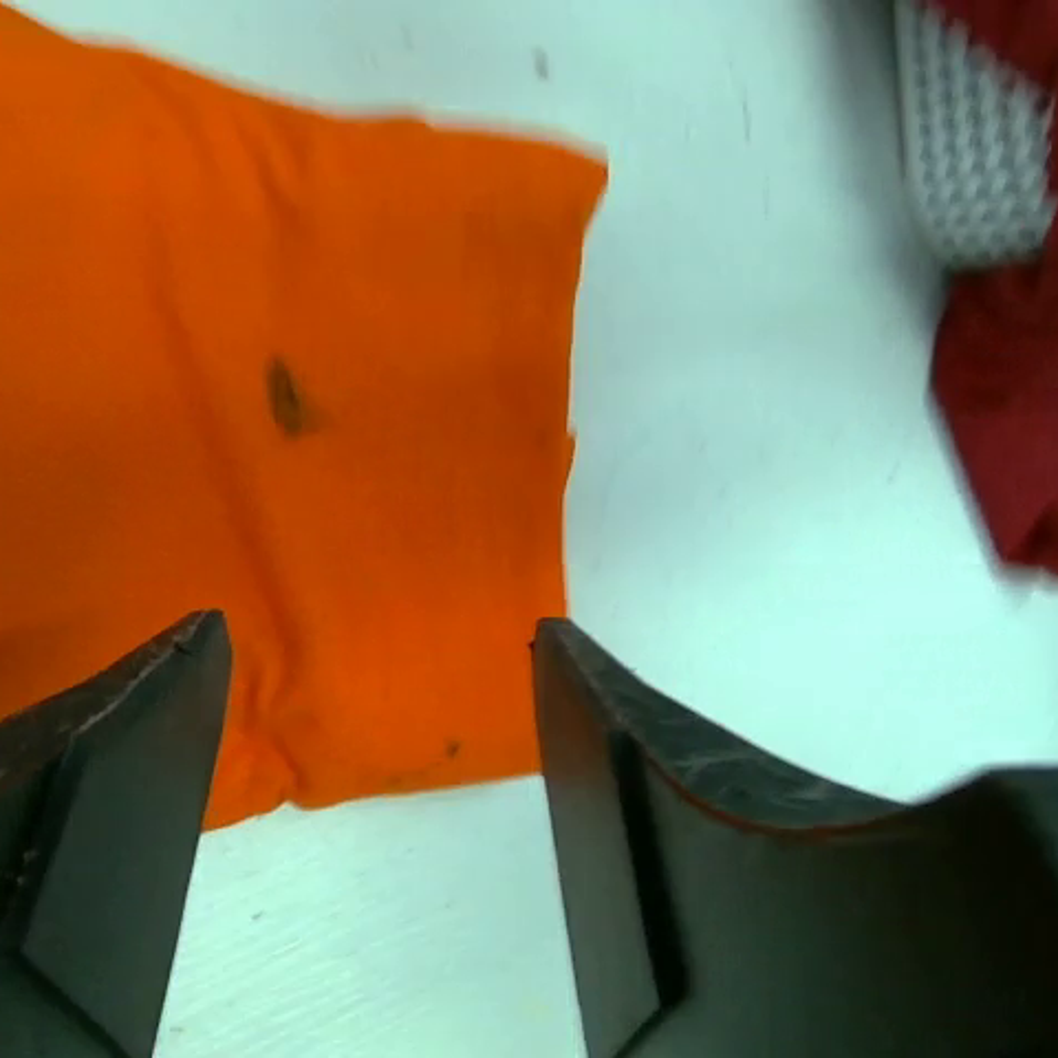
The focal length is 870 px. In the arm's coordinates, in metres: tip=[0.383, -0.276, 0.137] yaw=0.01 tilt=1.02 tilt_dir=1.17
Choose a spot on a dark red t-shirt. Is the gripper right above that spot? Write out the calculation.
Dark red t-shirt: at (1043, 375)
Spot straight below the gripper: (191, 603)
Error right in the picture ≈ 0.409 m
Error up in the picture ≈ 0.099 m
Picture right, in the arm's axes = (cos(yaw), sin(yaw)) = (cos(0.01), sin(0.01)) = (1.000, 0.010)
Picture up, in the arm's axes = (-sin(yaw), cos(yaw)) = (-0.010, 1.000)
Move = error right × picture right + error up × picture up = 0.409 × (1.000, 0.010) + 0.099 × (-0.010, 1.000) = (0.408, 0.103) m
Goal = tip + move = (0.383, -0.276) + (0.408, 0.103) = (0.791, -0.173) m
Length of the move = √(0.408² + 0.103²) = 0.421 m
Lined up (within 0.02 m)? 0.421 ≥ 0.02, so no
